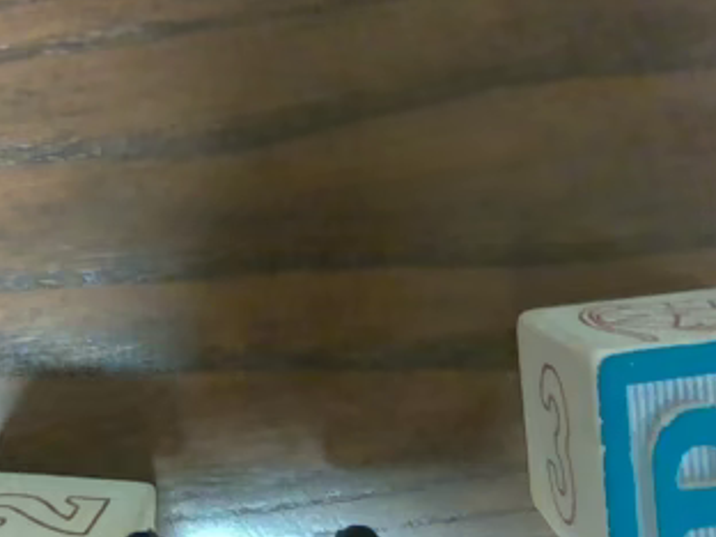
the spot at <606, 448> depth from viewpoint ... 8.3 centimeters.
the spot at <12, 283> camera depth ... 10.7 centimeters.
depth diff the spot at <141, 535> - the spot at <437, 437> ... -2.8 centimeters.
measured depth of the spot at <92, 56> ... 10.6 centimeters.
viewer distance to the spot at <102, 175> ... 10.7 centimeters.
